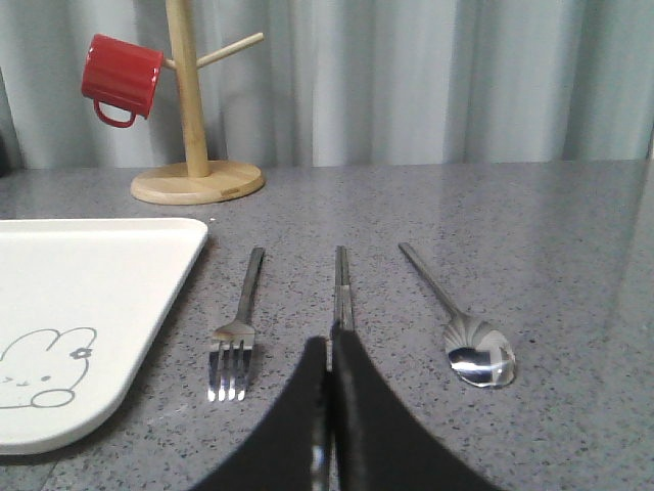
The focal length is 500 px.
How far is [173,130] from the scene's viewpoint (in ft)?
2.187

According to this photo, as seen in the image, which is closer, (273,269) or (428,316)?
(428,316)

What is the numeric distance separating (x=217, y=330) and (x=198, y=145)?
0.341 m

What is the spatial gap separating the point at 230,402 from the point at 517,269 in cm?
23.9

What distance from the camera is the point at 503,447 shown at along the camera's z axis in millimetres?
222

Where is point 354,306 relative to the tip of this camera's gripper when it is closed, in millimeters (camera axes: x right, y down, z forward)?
(17, 16, 217)

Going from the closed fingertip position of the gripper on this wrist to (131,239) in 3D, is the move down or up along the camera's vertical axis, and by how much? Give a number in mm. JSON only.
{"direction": "up", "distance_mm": 27}

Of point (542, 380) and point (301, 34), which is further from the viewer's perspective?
point (301, 34)

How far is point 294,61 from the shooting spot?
2.079ft

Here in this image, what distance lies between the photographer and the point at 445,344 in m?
0.290

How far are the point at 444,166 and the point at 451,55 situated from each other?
0.445 feet

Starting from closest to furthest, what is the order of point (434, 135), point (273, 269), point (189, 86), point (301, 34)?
1. point (273, 269)
2. point (189, 86)
3. point (301, 34)
4. point (434, 135)

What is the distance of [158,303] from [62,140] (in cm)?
45.0

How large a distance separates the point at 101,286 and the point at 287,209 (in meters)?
0.204

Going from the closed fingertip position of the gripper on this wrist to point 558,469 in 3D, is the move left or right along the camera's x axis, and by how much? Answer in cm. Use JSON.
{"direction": "right", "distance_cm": 9.4}

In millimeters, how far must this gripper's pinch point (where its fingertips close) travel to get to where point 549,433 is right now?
160

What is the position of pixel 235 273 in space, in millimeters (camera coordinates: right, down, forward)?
(-67, 30, 380)

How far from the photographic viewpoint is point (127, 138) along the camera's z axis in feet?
2.189

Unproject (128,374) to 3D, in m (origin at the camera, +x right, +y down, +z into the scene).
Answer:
(-0.096, 0.069, 0.249)

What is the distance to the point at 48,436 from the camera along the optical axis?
0.696 ft

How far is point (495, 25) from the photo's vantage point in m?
0.620

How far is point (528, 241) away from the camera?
0.427 metres

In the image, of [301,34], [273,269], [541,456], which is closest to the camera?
[541,456]

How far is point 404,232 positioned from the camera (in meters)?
0.450

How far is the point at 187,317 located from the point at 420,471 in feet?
0.916

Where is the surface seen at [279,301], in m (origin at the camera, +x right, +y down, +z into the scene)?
(-0.030, 0.046, 0.342)

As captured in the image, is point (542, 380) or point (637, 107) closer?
point (542, 380)
